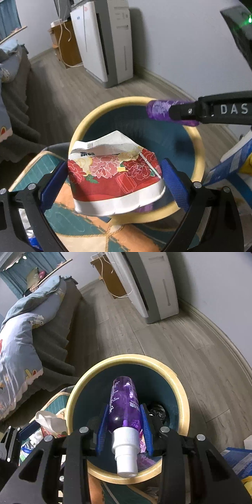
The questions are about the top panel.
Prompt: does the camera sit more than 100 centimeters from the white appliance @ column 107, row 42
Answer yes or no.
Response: No

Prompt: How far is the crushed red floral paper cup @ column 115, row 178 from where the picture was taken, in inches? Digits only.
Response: 3.9

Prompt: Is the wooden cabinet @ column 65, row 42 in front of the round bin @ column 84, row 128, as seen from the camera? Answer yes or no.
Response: No

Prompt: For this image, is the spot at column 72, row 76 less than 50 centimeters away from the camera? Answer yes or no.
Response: No

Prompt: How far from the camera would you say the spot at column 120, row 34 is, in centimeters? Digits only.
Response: 52.6

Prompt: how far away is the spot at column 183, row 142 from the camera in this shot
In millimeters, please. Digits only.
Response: 251

